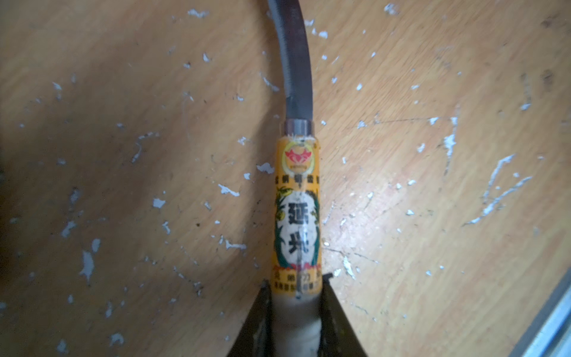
| the spot at pixel x=202, y=159 camera range (metres) | 0.111 |
| the spot at pixel x=141, y=78 distance from viewpoint (metres) | 0.108 |
| the spot at pixel x=459, y=284 or the spot at pixel x=285, y=207 farther away | spot at pixel x=459, y=284 |
| far object the spot at pixel x=481, y=253 vs the spot at pixel x=310, y=199 | spot at pixel x=481, y=253 |
| the spot at pixel x=141, y=78 to the spot at pixel x=285, y=207 dist (metres) | 0.104 |
| camera range to the spot at pixel x=185, y=47 (metres) | 0.110 |
